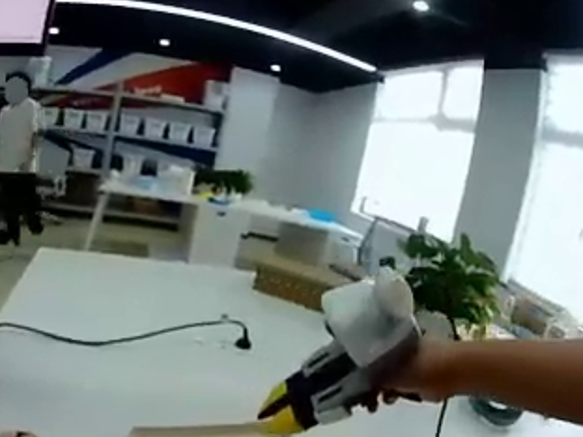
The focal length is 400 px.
Q1. For this image, determine the depth of the spot at (139, 200). Roughly is fine. Don't use digits.
A1. five hundred forty centimetres

Q2. Given the spot at (225, 303) and the spot at (251, 107), return the one closer to the camera.
A2. the spot at (225, 303)

Q3. What's the range from the camera to the spot at (385, 98)? Roughly is fine. Don't use digits.
A3. five hundred three centimetres

Q4. How far away does the spot at (434, 262) sit from the point where this was shot? Roughly is fine. Don't use digits.
A4. one hundred twenty-three centimetres

Q5. how far away is the spot at (251, 107) from the spot at (139, 200)
Roughly is fine. Don't use digits.
A5. two hundred forty centimetres

Q6. I'd like the distance from the camera to the spot at (279, 116). Roughly is fine. Don't use digits.
A6. six hundred sixty-four centimetres

Q7. How far is the spot at (116, 133) from where the picture was taken? Roughly is fine. Don't use digits.
A7. five hundred forty-one centimetres

